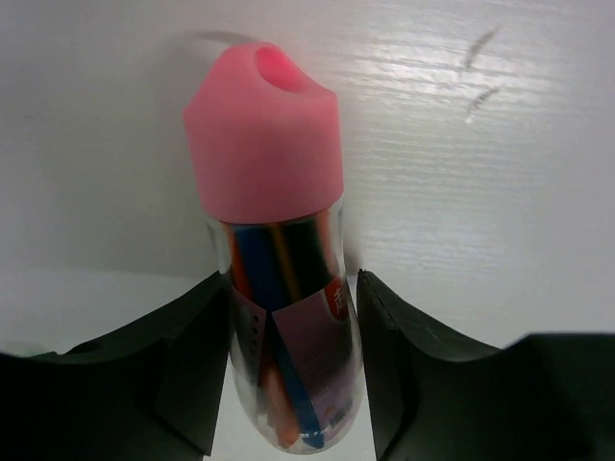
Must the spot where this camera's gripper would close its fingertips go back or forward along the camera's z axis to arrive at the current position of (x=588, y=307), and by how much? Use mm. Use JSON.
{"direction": "forward", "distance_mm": 23}

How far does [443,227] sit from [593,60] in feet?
0.237

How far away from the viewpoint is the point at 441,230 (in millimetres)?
148

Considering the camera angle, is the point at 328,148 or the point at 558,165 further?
the point at 558,165

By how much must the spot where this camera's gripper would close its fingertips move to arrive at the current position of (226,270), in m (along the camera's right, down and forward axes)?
(-0.020, -0.006, -0.030)

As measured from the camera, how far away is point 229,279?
11.9cm

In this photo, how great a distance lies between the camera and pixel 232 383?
3.63 inches

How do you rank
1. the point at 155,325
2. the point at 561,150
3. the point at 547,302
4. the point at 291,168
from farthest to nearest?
1. the point at 547,302
2. the point at 561,150
3. the point at 291,168
4. the point at 155,325

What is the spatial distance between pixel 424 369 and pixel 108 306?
0.151 metres

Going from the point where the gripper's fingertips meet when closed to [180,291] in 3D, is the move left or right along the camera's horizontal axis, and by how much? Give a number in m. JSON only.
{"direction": "left", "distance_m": 0.046}

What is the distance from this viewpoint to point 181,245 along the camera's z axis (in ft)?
0.469

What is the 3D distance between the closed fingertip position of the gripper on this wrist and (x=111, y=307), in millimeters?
76

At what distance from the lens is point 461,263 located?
0.512 ft

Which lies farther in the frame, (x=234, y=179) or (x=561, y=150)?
(x=561, y=150)

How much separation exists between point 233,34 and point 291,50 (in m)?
0.018

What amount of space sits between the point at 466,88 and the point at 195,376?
0.117m

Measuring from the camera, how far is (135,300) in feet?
0.501

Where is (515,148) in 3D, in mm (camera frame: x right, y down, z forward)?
(73, -30, 134)

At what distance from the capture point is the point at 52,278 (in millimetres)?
145

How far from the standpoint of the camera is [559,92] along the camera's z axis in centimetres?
12.6

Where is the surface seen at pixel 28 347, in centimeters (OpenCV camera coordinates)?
(-2.5, 1.0, 3.4)

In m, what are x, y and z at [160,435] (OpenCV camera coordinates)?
(-0.023, 0.031, 0.056)

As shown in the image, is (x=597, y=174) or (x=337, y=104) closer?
(x=337, y=104)

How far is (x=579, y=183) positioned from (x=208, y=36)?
143mm

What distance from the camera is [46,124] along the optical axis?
11.9 cm

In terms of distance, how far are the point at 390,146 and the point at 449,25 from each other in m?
0.040

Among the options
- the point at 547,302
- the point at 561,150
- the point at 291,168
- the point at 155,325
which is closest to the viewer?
the point at 155,325
